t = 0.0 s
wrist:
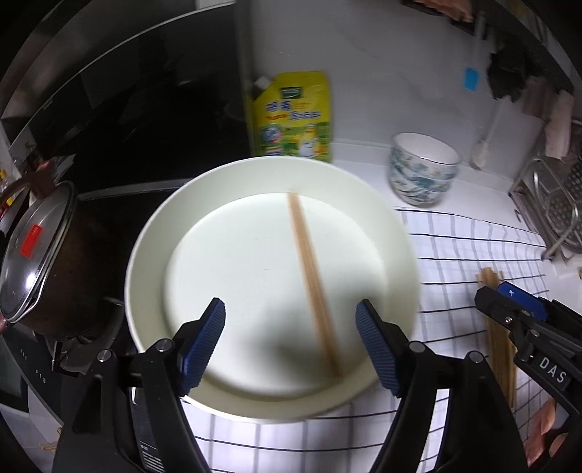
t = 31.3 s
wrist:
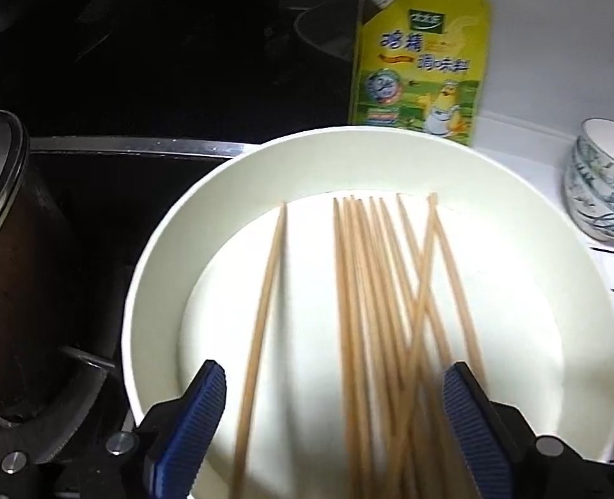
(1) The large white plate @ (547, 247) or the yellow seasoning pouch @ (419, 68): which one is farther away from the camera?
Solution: The yellow seasoning pouch is the more distant one.
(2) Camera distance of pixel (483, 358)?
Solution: Roughly 22.8 centimeters.
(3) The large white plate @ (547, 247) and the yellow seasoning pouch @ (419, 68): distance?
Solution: Close to 20.8 centimeters.
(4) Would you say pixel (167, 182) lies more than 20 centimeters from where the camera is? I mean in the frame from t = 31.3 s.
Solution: yes
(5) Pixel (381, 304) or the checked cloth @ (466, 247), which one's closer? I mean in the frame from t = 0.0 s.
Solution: Closer: pixel (381, 304)
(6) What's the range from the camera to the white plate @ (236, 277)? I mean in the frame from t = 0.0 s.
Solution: Close to 24.1 centimeters.
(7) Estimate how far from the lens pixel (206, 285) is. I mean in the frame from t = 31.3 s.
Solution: Its depth is about 26.1 centimeters.
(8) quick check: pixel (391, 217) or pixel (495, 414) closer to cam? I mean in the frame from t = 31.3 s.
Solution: Pixel (495, 414) is closer.
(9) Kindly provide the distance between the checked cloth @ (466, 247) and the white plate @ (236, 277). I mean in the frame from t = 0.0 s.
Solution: 35.0 centimeters or so.
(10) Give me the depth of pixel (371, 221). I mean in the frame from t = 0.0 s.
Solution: It's roughly 25.4 centimeters from the lens.
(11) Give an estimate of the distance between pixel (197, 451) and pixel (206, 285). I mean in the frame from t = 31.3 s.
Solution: Approximately 18.2 centimeters.
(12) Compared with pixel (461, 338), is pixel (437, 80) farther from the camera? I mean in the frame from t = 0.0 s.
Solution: yes
